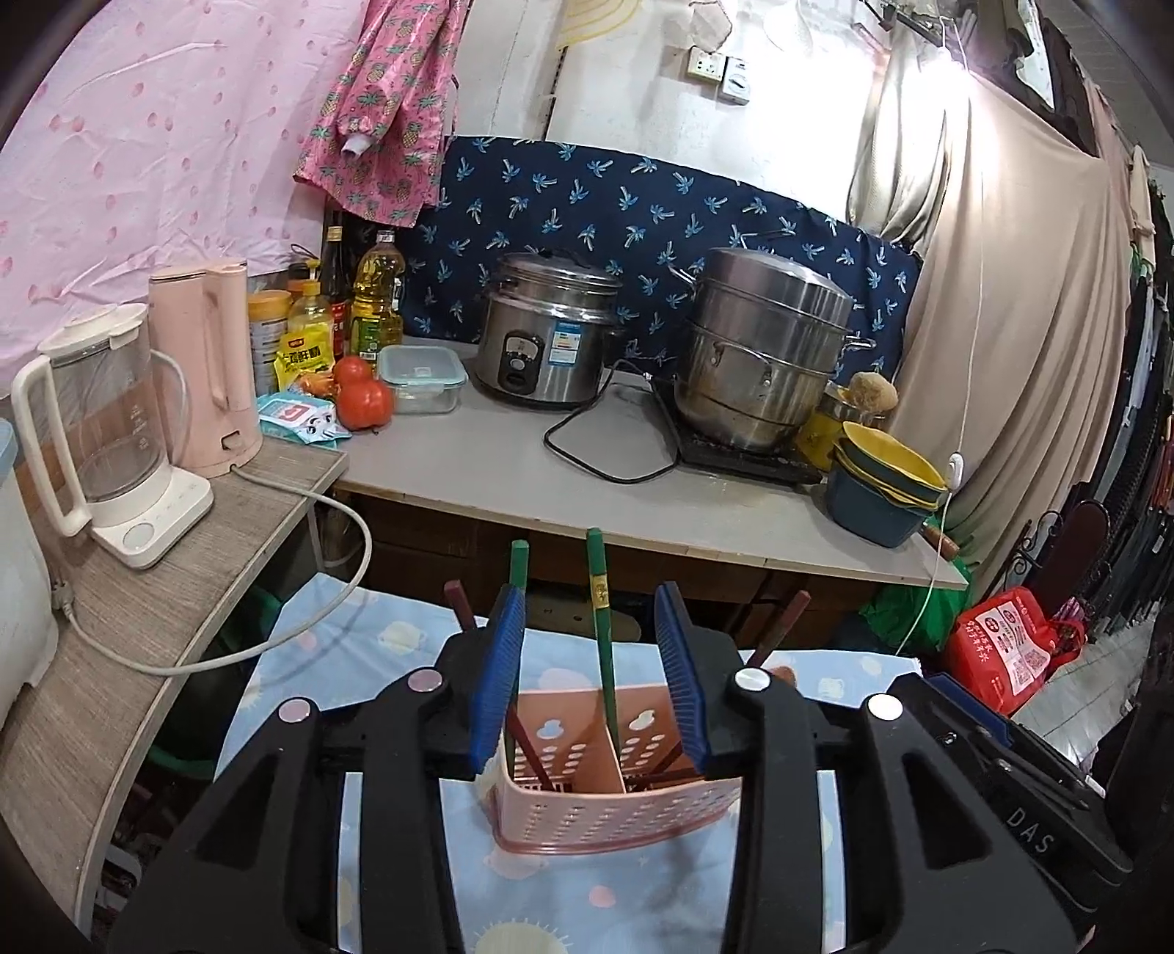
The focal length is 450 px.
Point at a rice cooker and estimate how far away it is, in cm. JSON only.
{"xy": [547, 331], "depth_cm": 72.4}
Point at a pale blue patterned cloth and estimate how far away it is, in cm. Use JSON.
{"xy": [345, 646], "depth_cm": 35.2}
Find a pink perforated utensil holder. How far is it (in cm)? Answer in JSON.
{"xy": [588, 778], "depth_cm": 25.3}
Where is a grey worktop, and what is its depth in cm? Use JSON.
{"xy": [514, 456], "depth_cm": 65.6}
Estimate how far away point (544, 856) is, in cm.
23.5
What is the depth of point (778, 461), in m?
0.751
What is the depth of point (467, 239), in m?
0.912
